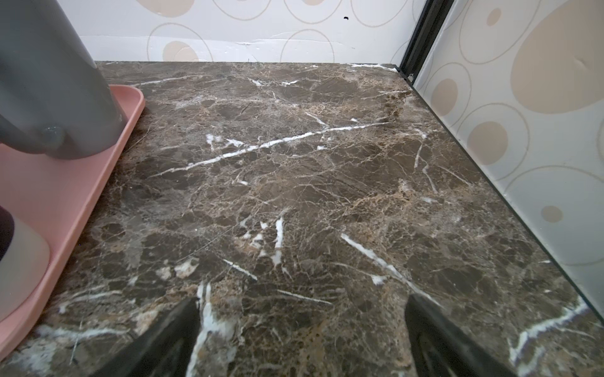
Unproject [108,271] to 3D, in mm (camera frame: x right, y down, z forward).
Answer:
(-138, 57, 150)

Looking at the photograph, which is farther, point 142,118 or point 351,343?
point 142,118

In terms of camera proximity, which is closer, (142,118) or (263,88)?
(142,118)

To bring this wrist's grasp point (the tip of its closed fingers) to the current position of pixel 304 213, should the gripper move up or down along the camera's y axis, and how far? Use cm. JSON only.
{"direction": "up", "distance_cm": 2.7}

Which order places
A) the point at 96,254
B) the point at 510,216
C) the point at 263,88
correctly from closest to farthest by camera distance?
1. the point at 96,254
2. the point at 510,216
3. the point at 263,88

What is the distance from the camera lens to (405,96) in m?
0.32

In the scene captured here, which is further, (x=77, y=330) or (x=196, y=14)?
(x=196, y=14)

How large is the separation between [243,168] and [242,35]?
0.27 m

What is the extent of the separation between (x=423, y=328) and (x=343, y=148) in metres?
0.19

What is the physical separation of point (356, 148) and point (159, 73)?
0.30 metres

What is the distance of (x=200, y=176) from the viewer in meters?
0.20

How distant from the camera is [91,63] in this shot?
18.5 centimetres

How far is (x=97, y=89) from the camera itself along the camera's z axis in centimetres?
18.8

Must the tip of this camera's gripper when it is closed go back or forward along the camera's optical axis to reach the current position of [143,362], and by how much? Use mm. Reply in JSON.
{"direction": "back", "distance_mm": 31}

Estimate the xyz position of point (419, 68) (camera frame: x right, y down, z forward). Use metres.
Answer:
(0.229, -0.216, 0.411)

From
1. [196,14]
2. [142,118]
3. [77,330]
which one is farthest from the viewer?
[196,14]

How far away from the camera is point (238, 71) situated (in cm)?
32.7

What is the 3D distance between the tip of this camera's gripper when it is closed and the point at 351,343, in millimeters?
71

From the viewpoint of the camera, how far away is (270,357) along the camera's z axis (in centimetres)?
13.0

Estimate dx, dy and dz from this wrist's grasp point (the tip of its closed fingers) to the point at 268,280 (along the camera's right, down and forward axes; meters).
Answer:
(-0.023, 0.014, 0.061)

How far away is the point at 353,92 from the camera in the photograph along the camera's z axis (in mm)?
319

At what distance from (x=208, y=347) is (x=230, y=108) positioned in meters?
0.24

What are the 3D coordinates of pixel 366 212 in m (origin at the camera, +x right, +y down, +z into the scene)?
(0.059, 0.023, 0.196)

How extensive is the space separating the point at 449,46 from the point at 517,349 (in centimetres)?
39.8

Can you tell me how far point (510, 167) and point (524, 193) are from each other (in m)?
0.03

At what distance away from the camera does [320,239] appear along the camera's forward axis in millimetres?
177

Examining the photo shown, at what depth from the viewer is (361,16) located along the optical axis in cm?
36.1
